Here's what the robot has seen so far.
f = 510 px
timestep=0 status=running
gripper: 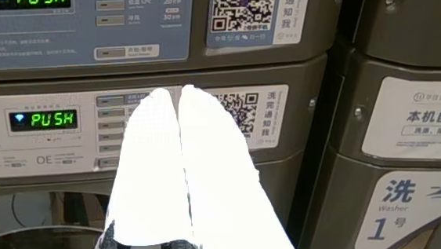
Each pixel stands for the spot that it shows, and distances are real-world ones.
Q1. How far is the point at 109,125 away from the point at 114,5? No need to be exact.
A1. roughly 5 inches

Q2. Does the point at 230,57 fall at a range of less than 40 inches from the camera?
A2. yes

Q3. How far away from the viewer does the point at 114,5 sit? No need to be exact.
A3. Approximately 18 inches.

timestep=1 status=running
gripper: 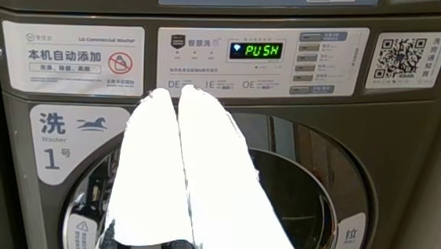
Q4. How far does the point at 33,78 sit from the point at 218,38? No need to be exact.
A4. Best guess: 10 inches.

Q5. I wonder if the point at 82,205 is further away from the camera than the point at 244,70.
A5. yes

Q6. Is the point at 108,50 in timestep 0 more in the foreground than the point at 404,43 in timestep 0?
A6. yes

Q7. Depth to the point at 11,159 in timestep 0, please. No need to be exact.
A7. Depth: 21 inches.

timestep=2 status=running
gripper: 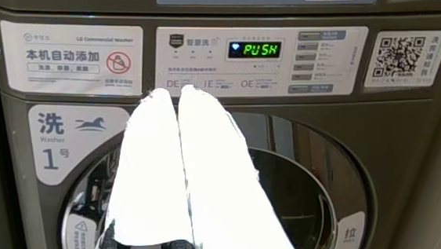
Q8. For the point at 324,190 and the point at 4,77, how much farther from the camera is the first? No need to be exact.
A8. My estimate is 8 inches.

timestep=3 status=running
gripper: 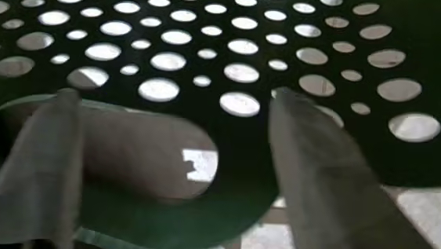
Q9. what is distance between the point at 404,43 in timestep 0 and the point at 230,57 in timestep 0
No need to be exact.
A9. About 7 inches.

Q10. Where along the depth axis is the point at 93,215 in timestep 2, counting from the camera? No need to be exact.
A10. Depth: 33 inches.

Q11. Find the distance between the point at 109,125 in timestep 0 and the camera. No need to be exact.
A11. Its depth is about 21 inches.

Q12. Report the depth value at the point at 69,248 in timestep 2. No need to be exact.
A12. 34 inches, roughly.

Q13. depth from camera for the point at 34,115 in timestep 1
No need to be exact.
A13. It's 28 inches away.

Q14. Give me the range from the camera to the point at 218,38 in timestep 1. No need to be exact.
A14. Estimated at 27 inches.

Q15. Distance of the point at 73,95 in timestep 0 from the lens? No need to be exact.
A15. Roughly 20 inches.

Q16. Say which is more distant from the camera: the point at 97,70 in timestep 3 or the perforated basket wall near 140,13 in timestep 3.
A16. The more distant is the perforated basket wall near 140,13 in timestep 3.

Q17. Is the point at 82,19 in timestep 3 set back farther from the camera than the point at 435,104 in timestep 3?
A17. yes

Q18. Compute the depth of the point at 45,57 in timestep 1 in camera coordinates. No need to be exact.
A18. I'd say 26 inches.

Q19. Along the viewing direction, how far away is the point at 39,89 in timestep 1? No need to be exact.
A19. 27 inches.

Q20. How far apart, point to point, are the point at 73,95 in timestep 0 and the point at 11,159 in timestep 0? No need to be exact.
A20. I get 4 inches.

